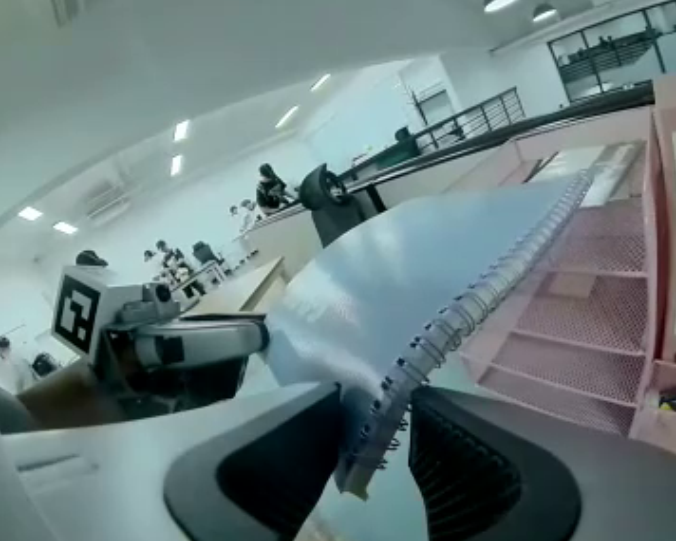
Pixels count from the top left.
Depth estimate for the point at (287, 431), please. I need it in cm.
Around 7.8 cm.
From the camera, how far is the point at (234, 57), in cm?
Around 226.3 cm.
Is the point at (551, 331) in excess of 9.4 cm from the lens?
Yes.
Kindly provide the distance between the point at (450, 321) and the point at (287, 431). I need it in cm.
Around 6.7 cm.
